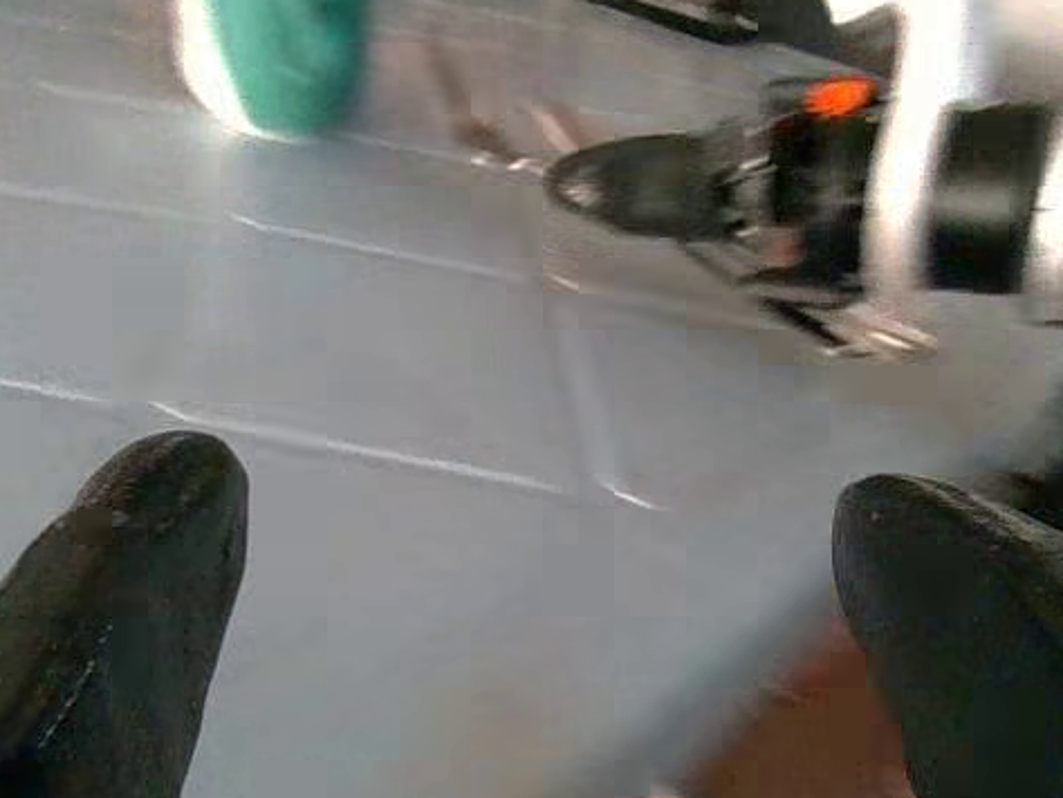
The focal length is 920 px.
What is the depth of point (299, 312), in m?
0.256
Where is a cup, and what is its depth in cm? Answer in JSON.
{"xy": [276, 14], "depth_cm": 32.9}
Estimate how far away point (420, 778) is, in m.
0.141
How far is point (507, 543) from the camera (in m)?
0.189
